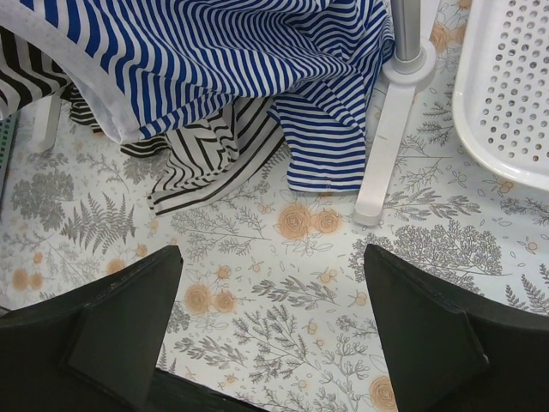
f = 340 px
Give the depth of pixel (184,345) relative to the camera. Give it in inches.
Answer: 18.0 inches
Give the depth of pixel (420,265) relative to the camera. Give it in inches.
Answer: 14.5 inches
Give the depth of pixel (137,264) relative to the camera. Give it in inches.
Answer: 4.5 inches
Give the depth of pixel (431,118) relative to the camera. Give it in inches.
Answer: 14.8 inches
